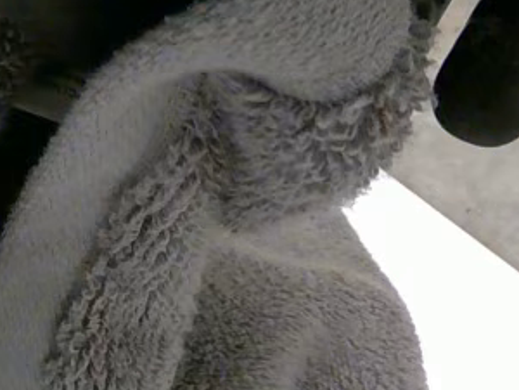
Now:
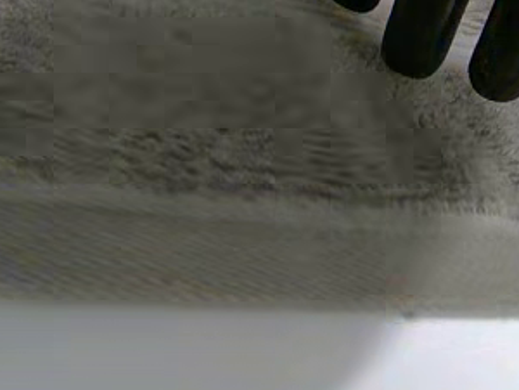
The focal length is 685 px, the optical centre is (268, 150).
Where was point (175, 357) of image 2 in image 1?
out of view
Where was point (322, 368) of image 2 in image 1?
out of view
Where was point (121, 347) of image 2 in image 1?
out of view
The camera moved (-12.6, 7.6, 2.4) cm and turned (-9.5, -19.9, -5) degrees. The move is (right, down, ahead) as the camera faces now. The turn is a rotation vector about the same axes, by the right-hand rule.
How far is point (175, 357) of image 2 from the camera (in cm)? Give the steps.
Same point in image 1: out of view, so can't triangulate
Estimated depth: about 12.9 cm
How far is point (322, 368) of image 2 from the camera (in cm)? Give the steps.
Same point in image 1: out of view, so can't triangulate
Estimated depth: about 13.3 cm
